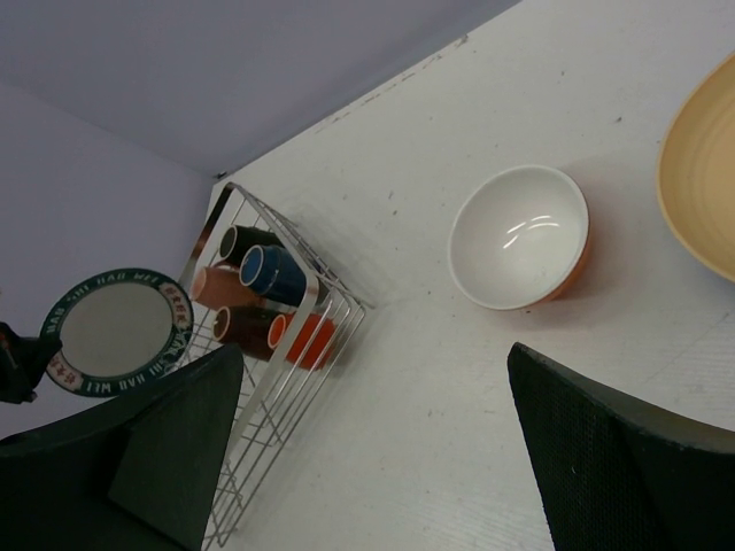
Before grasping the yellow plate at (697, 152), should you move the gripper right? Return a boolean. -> True
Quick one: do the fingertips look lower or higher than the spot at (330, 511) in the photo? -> Higher
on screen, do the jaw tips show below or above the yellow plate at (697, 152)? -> Below
